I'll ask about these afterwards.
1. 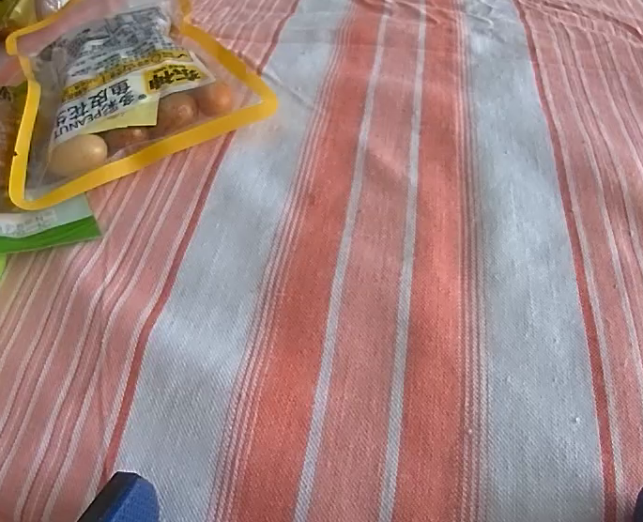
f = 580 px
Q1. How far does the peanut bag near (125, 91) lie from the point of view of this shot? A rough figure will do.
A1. 191 millimeters.

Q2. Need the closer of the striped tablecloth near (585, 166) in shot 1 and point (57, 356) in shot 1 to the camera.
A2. Point (57, 356) in shot 1.

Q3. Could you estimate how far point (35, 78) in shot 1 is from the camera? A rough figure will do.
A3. 206 millimeters.

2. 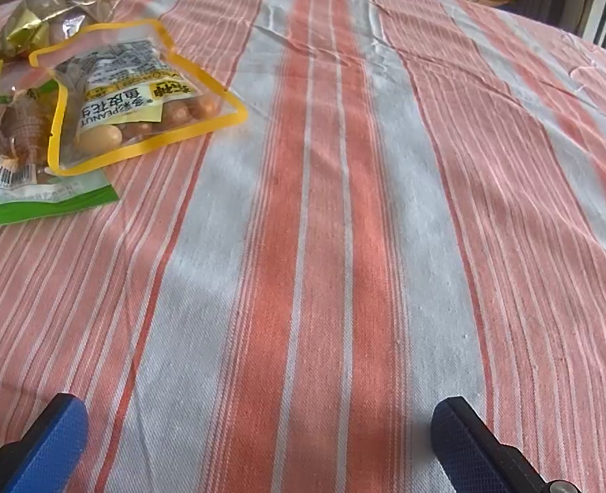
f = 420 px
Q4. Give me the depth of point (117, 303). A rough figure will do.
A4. 127 millimeters.

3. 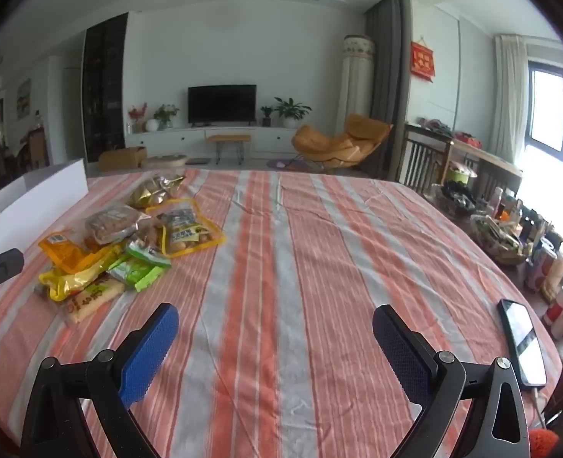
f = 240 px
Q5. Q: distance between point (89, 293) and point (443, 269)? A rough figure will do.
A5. 481 millimeters.

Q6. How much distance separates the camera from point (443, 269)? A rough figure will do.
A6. 302 millimeters.

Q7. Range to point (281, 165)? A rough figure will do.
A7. 2246 millimeters.

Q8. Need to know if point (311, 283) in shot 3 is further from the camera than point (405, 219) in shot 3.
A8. Nope.

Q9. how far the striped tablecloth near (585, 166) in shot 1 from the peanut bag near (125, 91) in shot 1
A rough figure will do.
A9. 156 millimeters.

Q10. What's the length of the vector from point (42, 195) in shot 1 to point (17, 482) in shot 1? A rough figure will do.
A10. 96 millimeters.

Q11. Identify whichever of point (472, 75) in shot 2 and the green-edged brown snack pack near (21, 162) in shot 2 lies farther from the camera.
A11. Point (472, 75) in shot 2.

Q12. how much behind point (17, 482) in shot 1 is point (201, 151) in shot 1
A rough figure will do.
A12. 73 millimeters.

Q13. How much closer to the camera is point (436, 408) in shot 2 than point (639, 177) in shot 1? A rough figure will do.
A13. 58 millimeters.

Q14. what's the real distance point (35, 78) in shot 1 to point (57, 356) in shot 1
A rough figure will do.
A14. 127 millimeters.

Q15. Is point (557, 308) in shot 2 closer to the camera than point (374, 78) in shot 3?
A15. Yep.

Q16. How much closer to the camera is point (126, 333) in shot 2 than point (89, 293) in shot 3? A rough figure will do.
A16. 71 millimeters.

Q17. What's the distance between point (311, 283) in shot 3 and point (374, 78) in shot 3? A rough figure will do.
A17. 2784 millimeters.

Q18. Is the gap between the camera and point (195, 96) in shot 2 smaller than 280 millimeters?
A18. Yep.

